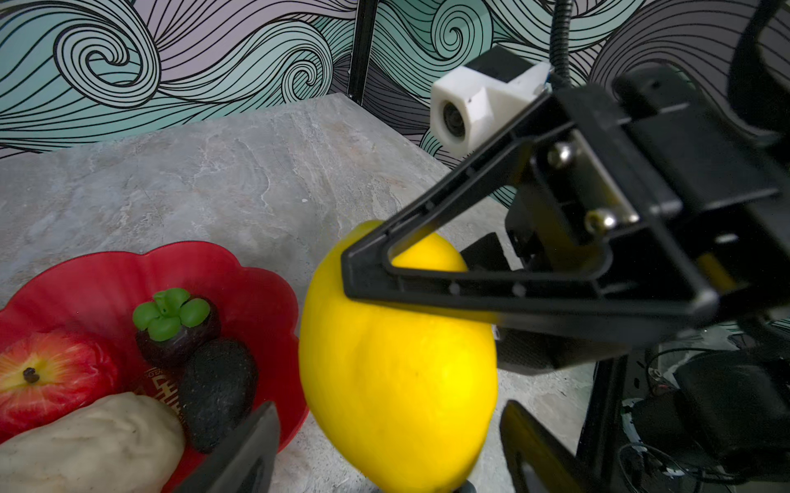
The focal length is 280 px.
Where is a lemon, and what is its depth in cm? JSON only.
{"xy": [399, 370], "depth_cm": 7.5}
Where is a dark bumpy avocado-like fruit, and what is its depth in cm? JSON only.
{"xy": [218, 385], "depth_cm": 20.5}
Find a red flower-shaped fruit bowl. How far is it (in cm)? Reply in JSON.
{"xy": [83, 295], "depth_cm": 24.1}
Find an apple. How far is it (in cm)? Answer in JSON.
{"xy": [78, 372], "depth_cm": 18.4}
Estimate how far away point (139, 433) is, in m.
0.176
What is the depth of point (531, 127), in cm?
8.1
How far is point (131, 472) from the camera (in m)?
0.167
